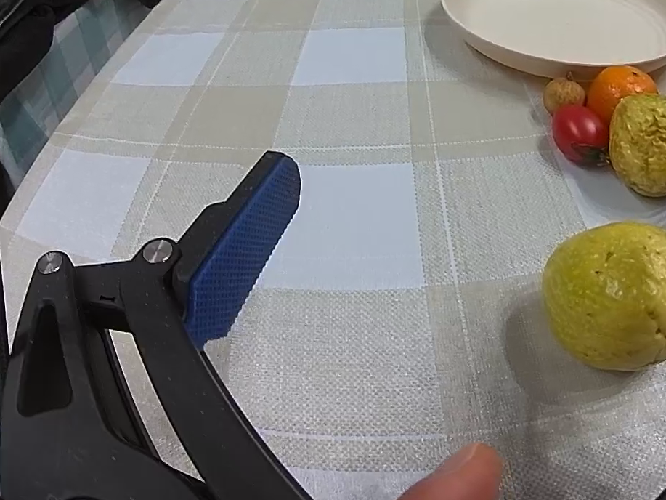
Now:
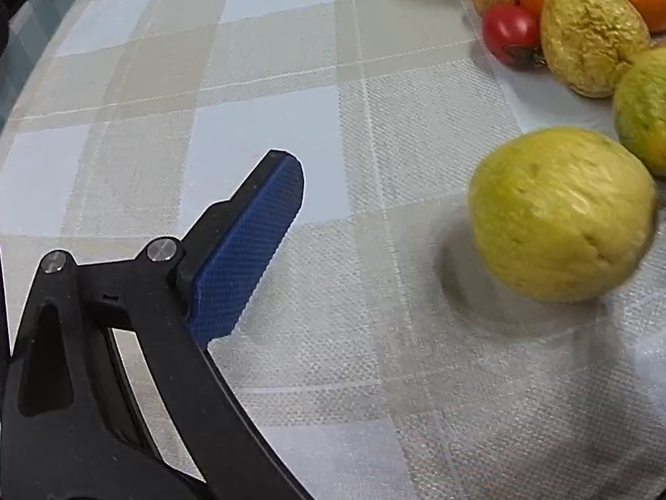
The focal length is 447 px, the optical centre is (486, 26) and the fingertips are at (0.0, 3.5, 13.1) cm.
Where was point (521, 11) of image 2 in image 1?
[589, 112]
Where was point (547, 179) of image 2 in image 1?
[619, 263]
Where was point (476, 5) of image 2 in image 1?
[546, 102]
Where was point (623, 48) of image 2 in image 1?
out of view
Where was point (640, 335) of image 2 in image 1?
out of view
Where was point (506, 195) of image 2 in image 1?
[583, 275]
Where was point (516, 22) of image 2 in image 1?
[585, 123]
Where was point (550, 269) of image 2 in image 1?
[616, 339]
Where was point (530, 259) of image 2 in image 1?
[599, 330]
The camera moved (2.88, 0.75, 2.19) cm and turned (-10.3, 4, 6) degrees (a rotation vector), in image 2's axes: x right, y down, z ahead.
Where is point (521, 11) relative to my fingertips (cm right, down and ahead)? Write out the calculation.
Same point in image 1: (589, 112)
Lens distortion: too large to triangulate
Depth by eye ~ 25.7 cm
Right of the camera = (x - centre x) * depth / focal length = (521 - 486) * 25.7 / 447 = 2.0 cm
Down from the camera = (y - centre y) * depth / focal length = (11 - 26) * 25.7 / 447 = -0.9 cm
From the fingertips = (right, down, depth) - fingertips = (2.0, -0.9, 25.7) - (0.0, 3.5, 13.1) = (2.0, -4.4, 12.6) cm
Would the fingertips close on that exact spot? no
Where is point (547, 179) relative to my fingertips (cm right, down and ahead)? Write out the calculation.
Same point in image 1: (619, 263)
Lens distortion: too large to triangulate
Depth by eye ~ 12.5 cm
Right of the camera ~ 1.8 cm
Down from the camera ~ 4.5 cm
From the fingertips = (right, down, depth) - fingertips = (1.8, 4.5, 12.5) - (0.0, 3.5, 13.1) = (1.8, 1.0, -0.6) cm
Would the fingertips close on that exact spot? yes
